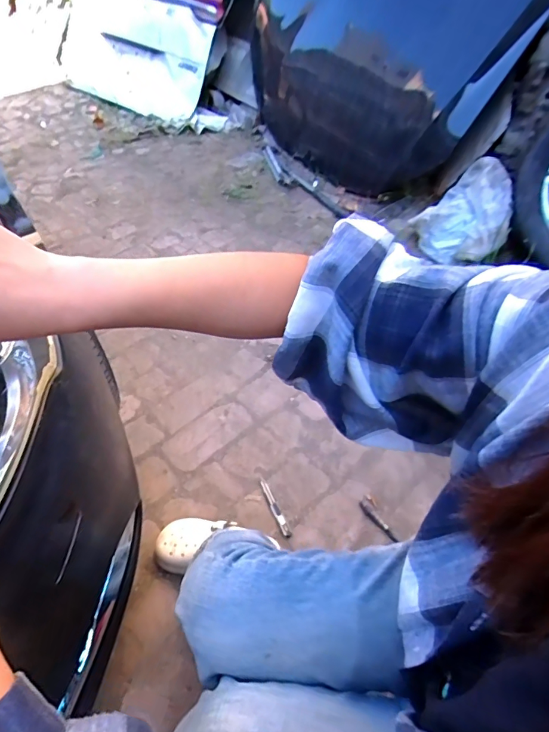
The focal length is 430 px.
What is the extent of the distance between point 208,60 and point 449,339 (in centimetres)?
259.5

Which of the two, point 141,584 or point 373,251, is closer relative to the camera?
point 373,251

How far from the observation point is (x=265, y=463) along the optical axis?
3.355 ft

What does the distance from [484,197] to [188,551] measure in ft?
4.54

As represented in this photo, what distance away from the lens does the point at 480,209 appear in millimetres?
1419

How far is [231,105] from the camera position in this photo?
2.41 meters

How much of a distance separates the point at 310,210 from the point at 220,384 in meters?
0.94

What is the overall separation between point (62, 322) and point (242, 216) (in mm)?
1553

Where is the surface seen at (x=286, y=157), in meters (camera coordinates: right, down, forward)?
(0.057, -0.977, 2.006)

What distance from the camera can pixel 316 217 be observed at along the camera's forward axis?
1.71 m

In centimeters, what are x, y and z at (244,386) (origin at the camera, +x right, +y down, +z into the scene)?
(-8.2, 5.7, 118.0)

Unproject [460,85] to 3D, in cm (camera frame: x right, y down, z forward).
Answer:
(69.9, -105.1, 160.1)

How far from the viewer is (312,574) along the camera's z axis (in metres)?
0.46

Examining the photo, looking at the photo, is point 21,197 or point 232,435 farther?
point 21,197

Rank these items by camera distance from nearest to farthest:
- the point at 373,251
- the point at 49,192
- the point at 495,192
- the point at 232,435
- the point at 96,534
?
the point at 373,251, the point at 96,534, the point at 232,435, the point at 495,192, the point at 49,192

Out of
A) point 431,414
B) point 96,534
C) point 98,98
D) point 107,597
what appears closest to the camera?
point 431,414

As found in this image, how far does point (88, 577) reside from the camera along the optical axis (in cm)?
46.8

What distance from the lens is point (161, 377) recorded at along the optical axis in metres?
1.20

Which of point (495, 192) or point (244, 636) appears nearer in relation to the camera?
point (244, 636)

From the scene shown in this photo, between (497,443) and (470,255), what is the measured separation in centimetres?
133.7

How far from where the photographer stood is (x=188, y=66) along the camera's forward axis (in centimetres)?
227.6

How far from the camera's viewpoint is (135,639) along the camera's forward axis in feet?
2.54

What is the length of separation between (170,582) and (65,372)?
584 millimetres
